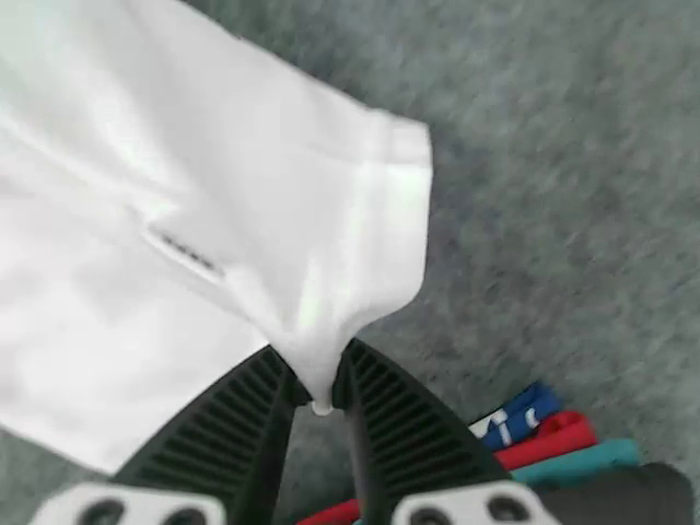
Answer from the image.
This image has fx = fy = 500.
Query: What's the 3D distance the spot at [513, 178] to the spot at [55, 207]? Roughly is fine. Answer in a sentence.
Result: Taking depth into account, the spot at [513, 178] and the spot at [55, 207] are 17cm apart.
Query: Can you tell how far the spot at [513, 178] is from the camera? Roughly is fine. Tell me briefly.
Result: The spot at [513, 178] sits 21cm from the camera.
Query: please estimate depth for the spot at [293, 438]
Roughly is fine. Tell me briefly.
Result: The spot at [293, 438] appears at a camera distance of 22cm.
Query: which one is more distant the spot at [55, 207] or the spot at [532, 260]
Answer in a sentence.
Result: Between the spot at [55, 207] and the spot at [532, 260], the one lying at greater depth is the spot at [532, 260].
Query: Need depth of the spot at [205, 456] from the camera. Roughly is fine. Tell me briefly.
Result: The scene depth at the spot at [205, 456] is 9cm.
Query: Tell me if the spot at [330, 440] is nearer to the camera than 50cm.
Result: yep
Query: Need depth of the spot at [152, 508] from the camera. Roughly is fine. Answer in a sentence.
Result: The distance from the camera to the spot at [152, 508] is 7cm.
